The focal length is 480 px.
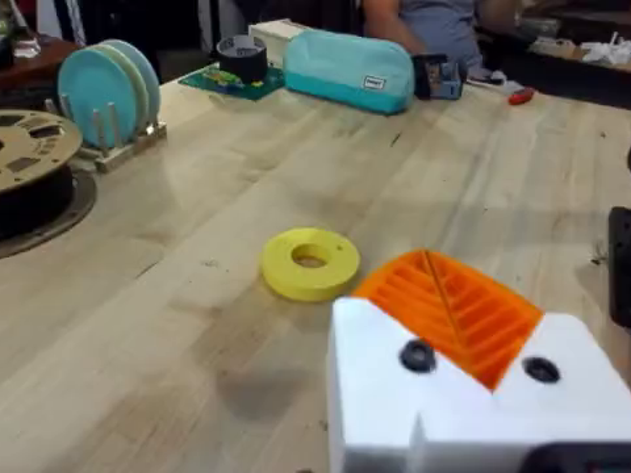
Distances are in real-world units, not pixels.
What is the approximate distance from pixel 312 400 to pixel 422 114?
0.564 meters

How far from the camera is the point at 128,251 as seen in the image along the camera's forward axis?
45.1 centimetres

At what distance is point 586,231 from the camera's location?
0.516 meters

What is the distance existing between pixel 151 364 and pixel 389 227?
27.2 centimetres

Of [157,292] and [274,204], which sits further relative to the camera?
[274,204]

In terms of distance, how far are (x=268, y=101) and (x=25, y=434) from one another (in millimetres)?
608

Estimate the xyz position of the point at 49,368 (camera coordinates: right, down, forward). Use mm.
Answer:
(-190, 94, 339)

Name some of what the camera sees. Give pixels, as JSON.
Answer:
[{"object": "yellow ring", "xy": [308, 263]}]

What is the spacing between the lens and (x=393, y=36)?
1.503 meters

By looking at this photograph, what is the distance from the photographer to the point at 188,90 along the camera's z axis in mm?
817

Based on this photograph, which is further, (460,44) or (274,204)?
(460,44)

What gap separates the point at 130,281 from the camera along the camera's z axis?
1.367 feet

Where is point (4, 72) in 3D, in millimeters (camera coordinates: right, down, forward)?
(-741, -390, 1138)

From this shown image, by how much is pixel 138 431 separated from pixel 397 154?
47.4cm

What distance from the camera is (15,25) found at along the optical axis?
1339 millimetres

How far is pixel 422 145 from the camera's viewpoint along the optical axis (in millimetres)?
675

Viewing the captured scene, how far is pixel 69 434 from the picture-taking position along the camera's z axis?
29.9cm

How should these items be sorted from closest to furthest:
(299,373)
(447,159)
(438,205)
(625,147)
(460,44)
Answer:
(299,373) → (438,205) → (447,159) → (625,147) → (460,44)
